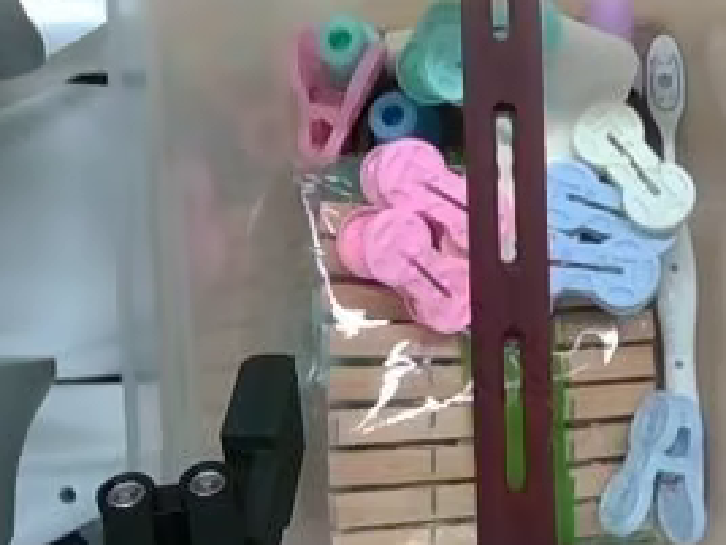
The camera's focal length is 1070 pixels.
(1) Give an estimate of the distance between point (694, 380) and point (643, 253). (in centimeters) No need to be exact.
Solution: I get 7 cm.
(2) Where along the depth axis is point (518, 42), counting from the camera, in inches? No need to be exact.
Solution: Maybe 9 in.
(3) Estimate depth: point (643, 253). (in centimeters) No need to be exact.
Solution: Approximately 36 cm.
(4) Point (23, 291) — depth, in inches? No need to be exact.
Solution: It's 22 in away.
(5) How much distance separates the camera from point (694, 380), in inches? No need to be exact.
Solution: It's about 15 in away.
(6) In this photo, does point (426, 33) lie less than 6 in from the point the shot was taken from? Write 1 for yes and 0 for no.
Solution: 0
